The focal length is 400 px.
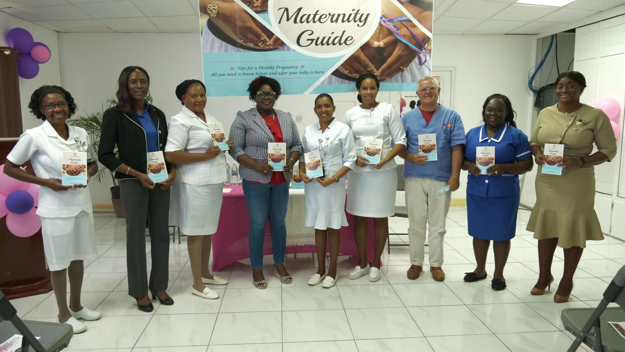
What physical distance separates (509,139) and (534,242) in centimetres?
227

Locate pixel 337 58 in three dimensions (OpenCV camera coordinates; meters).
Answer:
(0.23, -1.06, 3.58)

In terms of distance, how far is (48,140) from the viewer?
2.40m

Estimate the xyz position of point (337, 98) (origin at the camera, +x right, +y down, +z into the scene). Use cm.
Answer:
(39, -122, 629)

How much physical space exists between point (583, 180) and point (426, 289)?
140 cm

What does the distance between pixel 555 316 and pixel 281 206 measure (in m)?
2.13

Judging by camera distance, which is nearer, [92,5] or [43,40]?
[92,5]

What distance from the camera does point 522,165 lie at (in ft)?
9.82

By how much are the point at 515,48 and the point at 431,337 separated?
18.6ft

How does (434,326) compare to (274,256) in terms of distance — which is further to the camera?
(274,256)

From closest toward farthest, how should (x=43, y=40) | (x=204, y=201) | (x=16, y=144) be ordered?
(x=16, y=144) < (x=204, y=201) < (x=43, y=40)

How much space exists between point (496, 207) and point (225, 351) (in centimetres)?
222

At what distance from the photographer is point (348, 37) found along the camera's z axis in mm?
3559

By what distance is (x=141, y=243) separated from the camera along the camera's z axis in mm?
2822

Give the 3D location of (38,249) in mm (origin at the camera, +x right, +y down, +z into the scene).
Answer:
(-2203, 588, 3193)

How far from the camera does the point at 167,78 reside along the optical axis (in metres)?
6.28

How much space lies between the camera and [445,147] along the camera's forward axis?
10.6 ft

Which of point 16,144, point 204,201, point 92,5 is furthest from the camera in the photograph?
point 92,5

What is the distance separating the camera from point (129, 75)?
8.57 feet

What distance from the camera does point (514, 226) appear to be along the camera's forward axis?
3109 mm

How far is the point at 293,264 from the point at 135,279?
151 cm

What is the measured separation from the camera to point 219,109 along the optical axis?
6.41 metres

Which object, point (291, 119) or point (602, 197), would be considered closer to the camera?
point (291, 119)
